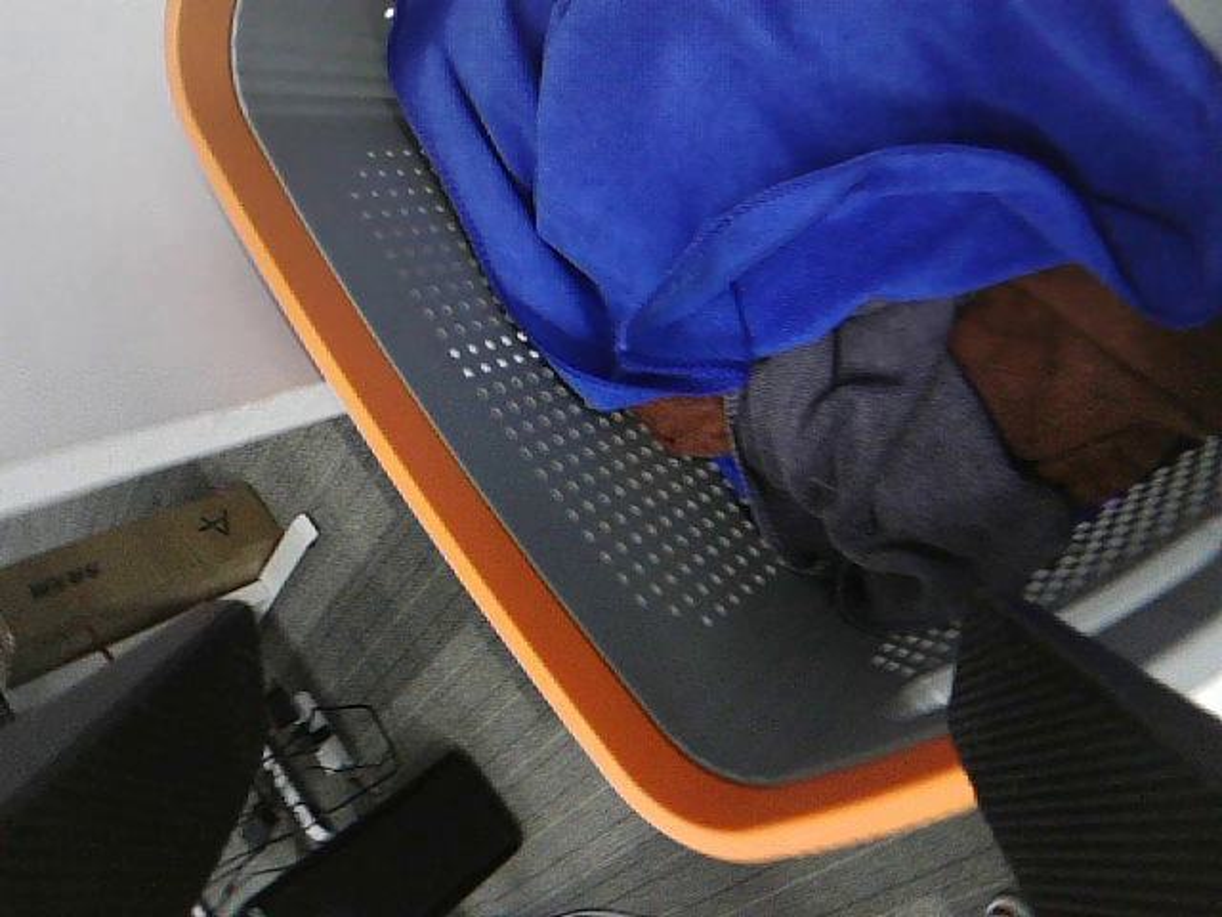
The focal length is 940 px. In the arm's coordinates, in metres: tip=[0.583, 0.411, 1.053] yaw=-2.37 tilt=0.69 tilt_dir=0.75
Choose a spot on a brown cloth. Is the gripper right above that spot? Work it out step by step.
Brown cloth: at (1089, 375)
Spot straight below the gripper: (1111, 304)
Gap right in the picture ~ -0.001 m
Gap up in the picture ~ -0.024 m
Picture right, in the arm's axes = (cos(yaw), sin(yaw)) = (cos(-2.37), sin(-2.37)) = (-0.717, -0.697)
Picture up, in the arm's axes = (-sin(yaw), cos(yaw)) = (0.697, -0.717)
Move = gap right * picture right + gap up * picture up = -0.001 * (-0.717, -0.697) + (-0.024) * (0.697, -0.717) = (-0.016, 0.018) m
New position = tip + move = (0.583, 0.411) + (-0.016, 0.018) = (0.567, 0.429) m
Length of the move = sqrt((-0.016)**2 + 0.018**2) = 0.024 m
Lined up (within 0.02 m)? 0.024 >= 0.02, so no
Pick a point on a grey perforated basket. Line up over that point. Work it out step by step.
Grey perforated basket: at (573, 516)
Spot straight below the gripper: (1111, 304)
Gap right in the picture ~ -0.151 m
Gap up in the picture ~ -0.091 m
Picture right, in the arm's axes = (cos(yaw), sin(yaw)) = (cos(-2.37), sin(-2.37)) = (-0.717, -0.697)
Picture up, in the arm's axes = (-sin(yaw), cos(yaw)) = (0.697, -0.717)
Move = gap right * picture right + gap up * picture up = -0.151 * (-0.717, -0.697) + (-0.091) * (0.697, -0.717) = (0.045, 0.170) m
New position = tip + move = (0.583, 0.411) + (0.045, 0.170) = (0.628, 0.581) m
Length of the move = sqrt(0.045**2 + 0.170**2) = 0.176 m
Lined up to begin with (within 0.02 m)? 0.176 >= 0.02, so no
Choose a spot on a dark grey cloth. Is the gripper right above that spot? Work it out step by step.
Dark grey cloth: at (879, 461)
Spot straight below the gripper: (1111, 304)
Gap right in the picture ~ -0.060 m
Gap up in the picture ~ -0.064 m
Picture right, in the arm's axes = (cos(yaw), sin(yaw)) = (cos(-2.37), sin(-2.37)) = (-0.717, -0.697)
Picture up, in the arm's axes = (-sin(yaw), cos(yaw)) = (0.697, -0.717)
Move = gap right * picture right + gap up * picture up = -0.060 * (-0.717, -0.697) + (-0.064) * (0.697, -0.717) = (-0.002, 0.088) m
New position = tip + move = (0.583, 0.411) + (-0.002, 0.088) = (0.581, 0.499) m
Length of the move = sqrt((-0.002)**2 + 0.088**2) = 0.088 m
Lined up (within 0.02 m)? 0.088 >= 0.02, so no
